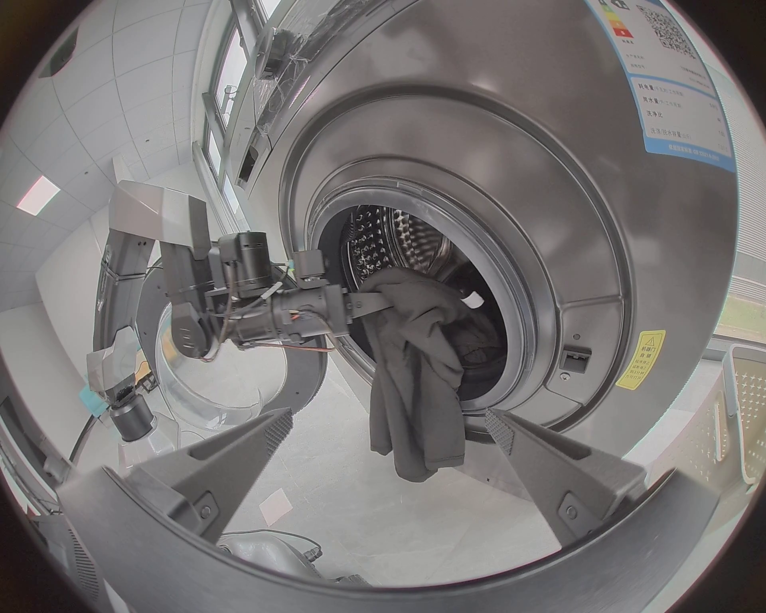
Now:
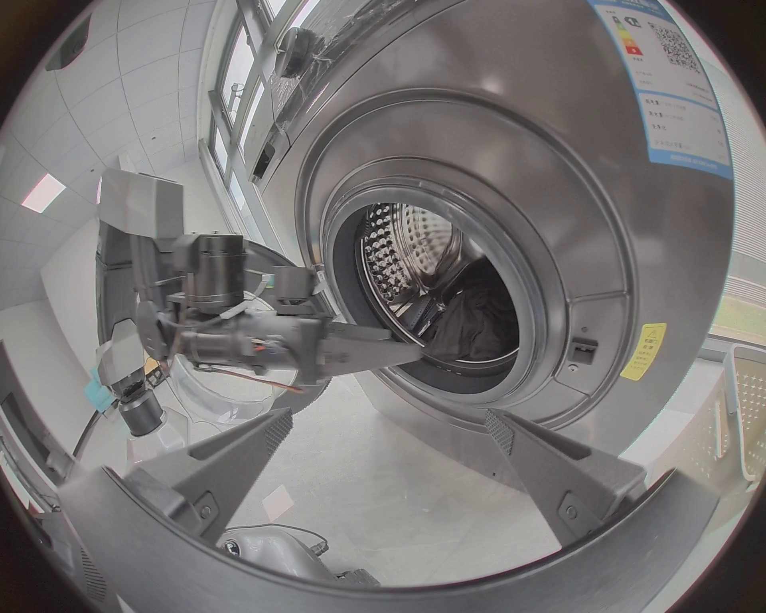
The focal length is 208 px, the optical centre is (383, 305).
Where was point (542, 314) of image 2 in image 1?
[530, 320]
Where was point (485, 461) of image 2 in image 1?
[478, 467]
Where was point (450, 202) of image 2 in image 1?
[430, 203]
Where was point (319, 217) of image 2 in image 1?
[303, 220]
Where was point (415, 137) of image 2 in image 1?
[391, 135]
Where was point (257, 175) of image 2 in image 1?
[243, 178]
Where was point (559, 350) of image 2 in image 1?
[550, 357]
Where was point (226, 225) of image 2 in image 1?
[221, 229]
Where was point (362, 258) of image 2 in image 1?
[349, 262]
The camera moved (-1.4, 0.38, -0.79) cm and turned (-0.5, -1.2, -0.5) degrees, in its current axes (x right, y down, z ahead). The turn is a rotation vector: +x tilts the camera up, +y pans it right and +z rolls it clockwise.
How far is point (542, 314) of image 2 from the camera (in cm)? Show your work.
Match in image 1: (530, 320)
Lens distortion: too large to triangulate
Depth by eye ~ 13.7 cm
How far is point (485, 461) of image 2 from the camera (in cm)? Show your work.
Match in image 1: (478, 467)
Lens distortion: too large to triangulate
Depth by eye ~ 34.0 cm
